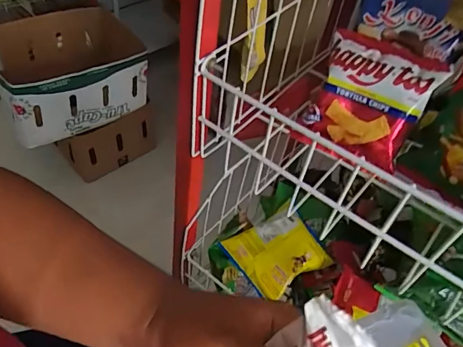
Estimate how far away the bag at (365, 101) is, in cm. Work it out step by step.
Opposite edges: (398, 45), (342, 148)
Physical span ≈ 13.1 cm
Span in pixels = sqrt((398 - 342)^2 + (148 - 45)^2) = 117 px
Focal length ≈ 410 px
Distance = focal length * physical span / span in pixels = 410 * 13.1 / 117 = 45.9 cm
